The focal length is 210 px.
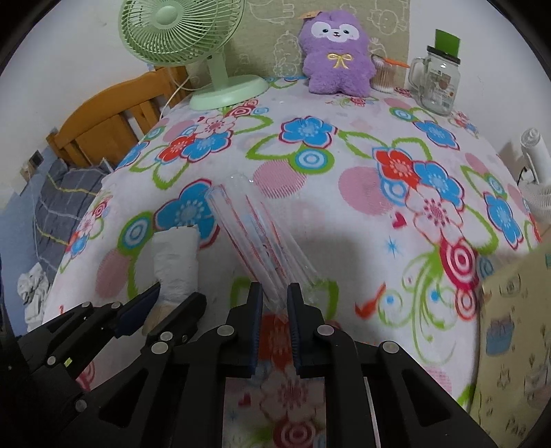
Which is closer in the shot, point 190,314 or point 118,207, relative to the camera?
point 190,314

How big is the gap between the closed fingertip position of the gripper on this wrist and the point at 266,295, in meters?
0.02

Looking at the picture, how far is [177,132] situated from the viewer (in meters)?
0.31

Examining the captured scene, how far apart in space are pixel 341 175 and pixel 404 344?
0.534 ft

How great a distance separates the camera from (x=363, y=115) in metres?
0.27

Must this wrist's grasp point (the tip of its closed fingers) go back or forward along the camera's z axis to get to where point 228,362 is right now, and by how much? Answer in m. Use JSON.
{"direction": "back", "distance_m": 0.063}

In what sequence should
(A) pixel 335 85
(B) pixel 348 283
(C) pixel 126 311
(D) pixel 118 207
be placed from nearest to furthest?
(C) pixel 126 311 < (B) pixel 348 283 < (D) pixel 118 207 < (A) pixel 335 85

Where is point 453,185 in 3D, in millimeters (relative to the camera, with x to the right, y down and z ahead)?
(210, -59, 178)

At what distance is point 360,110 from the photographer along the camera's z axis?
28.0cm

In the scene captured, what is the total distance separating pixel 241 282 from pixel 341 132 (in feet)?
0.73

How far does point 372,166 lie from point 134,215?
0.898ft

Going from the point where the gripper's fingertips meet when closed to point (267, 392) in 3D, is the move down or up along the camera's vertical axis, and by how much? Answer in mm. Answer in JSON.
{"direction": "down", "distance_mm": 63}

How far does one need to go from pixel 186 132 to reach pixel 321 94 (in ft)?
0.83

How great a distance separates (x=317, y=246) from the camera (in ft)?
0.53

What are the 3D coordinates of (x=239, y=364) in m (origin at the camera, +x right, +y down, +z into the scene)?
(-0.012, 0.046, 0.066)

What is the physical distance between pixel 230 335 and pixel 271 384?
6.7cm

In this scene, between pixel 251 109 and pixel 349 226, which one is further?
pixel 251 109

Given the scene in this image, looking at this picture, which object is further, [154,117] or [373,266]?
[154,117]

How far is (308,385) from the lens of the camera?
108mm

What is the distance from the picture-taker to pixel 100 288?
16.2 cm

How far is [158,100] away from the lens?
0.48 meters

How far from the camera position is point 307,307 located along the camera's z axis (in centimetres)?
9.9

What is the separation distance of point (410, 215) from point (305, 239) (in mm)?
102

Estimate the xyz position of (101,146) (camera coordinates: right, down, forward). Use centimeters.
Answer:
(-71.6, -37.4, 60.5)

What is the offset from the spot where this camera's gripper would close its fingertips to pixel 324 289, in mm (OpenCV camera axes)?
(34, 1, 13)

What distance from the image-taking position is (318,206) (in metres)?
0.18

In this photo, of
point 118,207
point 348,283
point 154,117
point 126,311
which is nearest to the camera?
point 126,311
